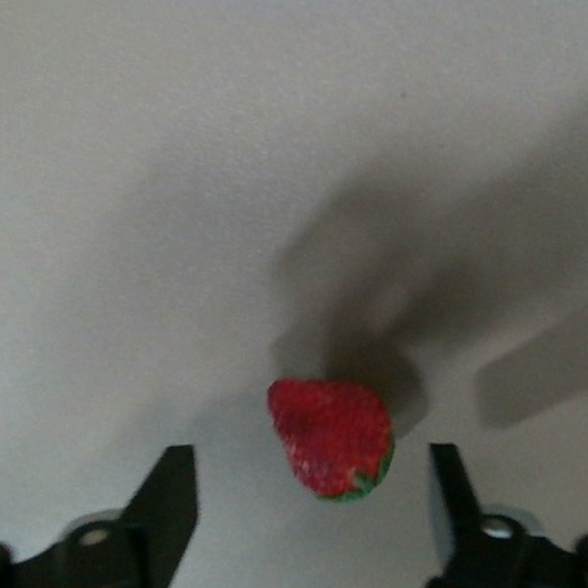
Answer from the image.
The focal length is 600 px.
Query: The strawberry seen at (331,439), left or right of the fingertips, and how much in m? Leave out the unit. Positive means right.
Result: 0.006
Query: Looking at the wrist camera feed, what's the up/down separation between the strawberry seen at (331,439) and the gripper's pointing line in m? Leave out the unit. Positive means up.
Result: 0.015
